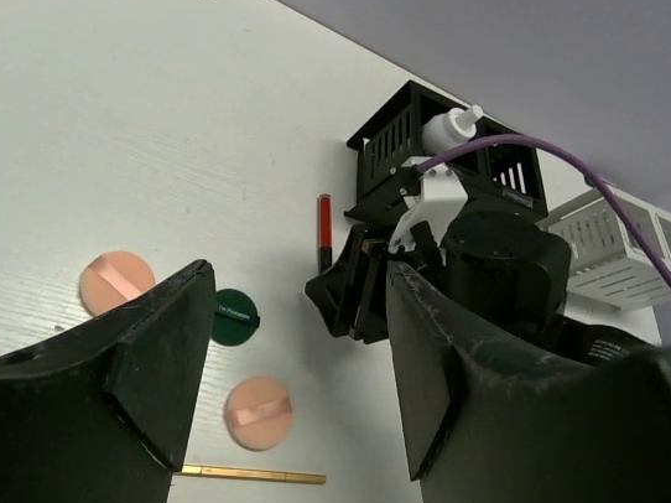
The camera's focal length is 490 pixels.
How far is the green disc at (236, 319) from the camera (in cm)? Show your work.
Real size ≈ 5.0 cm
Opposite edges: (233, 345), (240, 291)
Apparent size = √((240 − 233)² + (345 − 291)²) = 54 px
Depth = focal length × real size / apparent size = 490 × 5.0 / 54 = 45.4 cm
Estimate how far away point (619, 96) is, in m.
0.74
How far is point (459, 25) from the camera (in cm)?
67.0
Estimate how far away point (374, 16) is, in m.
0.67
